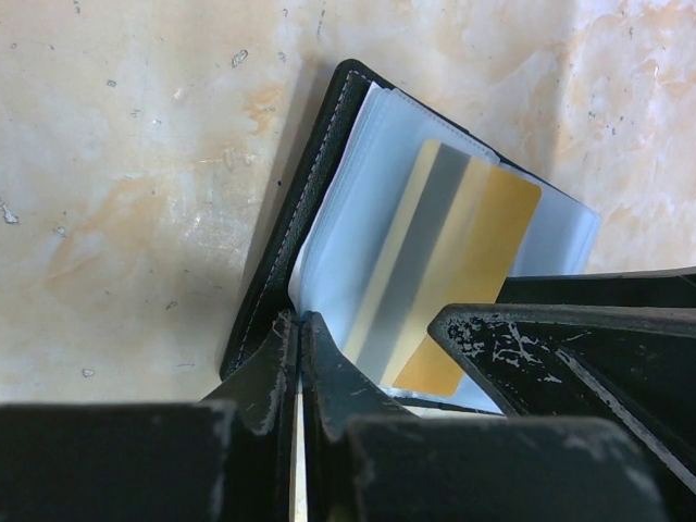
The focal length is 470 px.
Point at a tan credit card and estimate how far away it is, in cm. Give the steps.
Location: (465, 209)
Opposite edges: (392, 384), (485, 162)
Size in the image = √((485 - 392)² + (384 - 162)²) = 241 px
Real size ≈ 8.4 cm
Depth = focal length · real size / size in the image = 470 · 8.4 / 241 = 16.4 cm
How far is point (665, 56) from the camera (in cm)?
22.5
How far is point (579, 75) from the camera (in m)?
0.198
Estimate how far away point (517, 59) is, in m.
0.179
